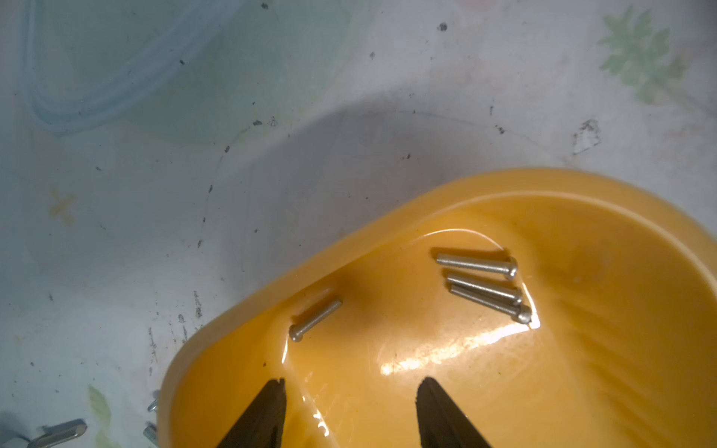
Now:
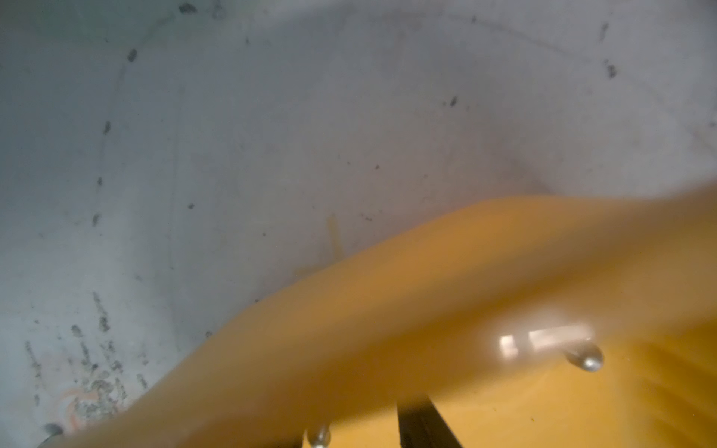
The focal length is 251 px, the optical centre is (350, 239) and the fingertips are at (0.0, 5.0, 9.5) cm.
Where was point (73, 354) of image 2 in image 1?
[177, 335]
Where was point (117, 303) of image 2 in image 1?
[208, 297]
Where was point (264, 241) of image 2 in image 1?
[298, 249]
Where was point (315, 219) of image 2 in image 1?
[329, 232]
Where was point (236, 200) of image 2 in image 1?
[282, 224]
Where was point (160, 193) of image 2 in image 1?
[238, 224]
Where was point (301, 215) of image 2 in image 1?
[321, 230]
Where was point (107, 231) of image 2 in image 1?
[206, 249]
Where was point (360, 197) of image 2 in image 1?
[357, 216]
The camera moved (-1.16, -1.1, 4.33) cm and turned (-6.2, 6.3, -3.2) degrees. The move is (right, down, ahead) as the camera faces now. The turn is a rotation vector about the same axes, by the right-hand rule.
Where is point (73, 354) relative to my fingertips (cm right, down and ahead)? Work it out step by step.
Same point in image 1: (177, 335)
Lens distortion: small
With the camera's turn undone = (177, 335) rotated by (6.2, -6.3, 3.2) degrees = (135, 301)
Shift in x = 135 − 73 = 62 px
Pixels from centre = 135 − 350 = -215 px
Depth = (focal length × move right − pixels from centre × move ahead) / shift = (251 × (-1.16) − (-215) × 4.33) / 62 = (-291.16 − (-930.95)) / 62 = 639.79 / 62 = 10.3 cm
Right of the camera ≈ -11.4 cm
Down from the camera ≈ 4.4 cm
From the fingertips = (right, down, depth) − fingertips = (-11.4, 4.4, 10.3) − (0.0, 5.0, 9.5) = (-11.4, -0.6, 0.8) cm
If I closed now, would that point be between the fingertips? no
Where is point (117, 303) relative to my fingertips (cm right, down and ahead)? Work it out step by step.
Same point in image 1: (208, 297)
Lens distortion: small
With the camera's turn undone = (208, 297) rotated by (6.2, -6.3, 3.2) degrees = (170, 263)
Shift in x = 170 − 117 = 53 px
Pixels from centre = 170 − 350 = -180 px
Depth = (focal length × move right − pixels from centre × move ahead) / shift = (251 × (-1.16) − (-180) × 4.33) / 53 = (-291.16 − (-779.4)) / 53 = 488.24 / 53 = 9.2 cm
Right of the camera ≈ -8.6 cm
Down from the camera ≈ 2.2 cm
From the fingertips = (right, down, depth) − fingertips = (-8.6, 2.2, 9.2) − (0.0, 5.0, 9.5) = (-8.6, -2.8, -0.3) cm
If I closed now, would that point be between the fingertips? no
